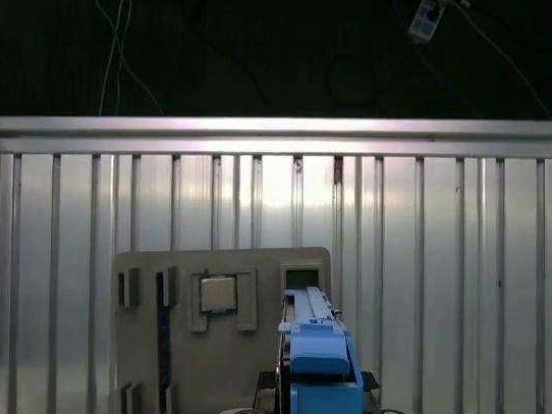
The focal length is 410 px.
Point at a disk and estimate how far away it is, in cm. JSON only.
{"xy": [320, 389], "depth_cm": 12.1}
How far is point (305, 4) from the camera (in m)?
1.211
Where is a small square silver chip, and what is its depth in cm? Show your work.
Position in the image: (216, 293)
Edge pixels: (218, 276), (218, 311)
Span in the image = 311 - 276 = 35 px
Real span ≈ 3.2 cm
Distance from the camera = focal length · real span / span in the image = 410 · 3.2 / 35 = 37.5 cm
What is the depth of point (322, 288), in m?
0.360
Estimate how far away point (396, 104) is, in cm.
121.3
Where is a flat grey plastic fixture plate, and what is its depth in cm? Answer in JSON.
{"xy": [148, 343], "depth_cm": 38.6}
